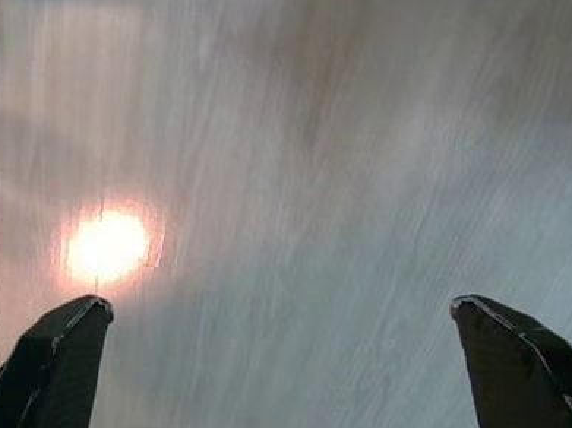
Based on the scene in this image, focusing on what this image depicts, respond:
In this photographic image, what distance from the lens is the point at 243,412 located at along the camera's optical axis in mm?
681

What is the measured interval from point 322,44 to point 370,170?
12.3cm

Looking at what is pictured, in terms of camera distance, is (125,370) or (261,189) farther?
(125,370)

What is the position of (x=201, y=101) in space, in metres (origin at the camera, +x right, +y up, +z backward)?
(-0.088, 0.117, -0.614)

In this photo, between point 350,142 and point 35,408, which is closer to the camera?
point 35,408

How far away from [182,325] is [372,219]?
27.2 cm

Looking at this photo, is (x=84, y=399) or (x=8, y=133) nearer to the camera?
(x=84, y=399)

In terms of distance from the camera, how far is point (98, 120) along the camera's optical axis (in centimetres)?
68.0

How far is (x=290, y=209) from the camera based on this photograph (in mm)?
587

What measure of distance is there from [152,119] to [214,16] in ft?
0.434

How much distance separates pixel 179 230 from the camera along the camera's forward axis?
0.666 metres

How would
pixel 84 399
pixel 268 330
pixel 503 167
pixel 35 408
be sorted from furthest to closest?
pixel 268 330 → pixel 503 167 → pixel 84 399 → pixel 35 408

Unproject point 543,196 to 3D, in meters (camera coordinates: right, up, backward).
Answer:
(0.203, 0.014, -0.486)

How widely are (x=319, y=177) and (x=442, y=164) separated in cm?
11.3

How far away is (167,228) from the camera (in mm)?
670

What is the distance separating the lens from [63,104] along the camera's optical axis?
698mm

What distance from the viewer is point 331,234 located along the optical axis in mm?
574

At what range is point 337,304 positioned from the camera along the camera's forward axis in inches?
23.25

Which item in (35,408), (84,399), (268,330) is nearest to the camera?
(35,408)

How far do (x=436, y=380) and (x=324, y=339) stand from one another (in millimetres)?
114

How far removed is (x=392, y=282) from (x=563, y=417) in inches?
19.10

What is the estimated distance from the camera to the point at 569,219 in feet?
1.582

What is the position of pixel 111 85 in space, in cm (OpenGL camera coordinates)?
(-19.7, 14.6, -66.0)
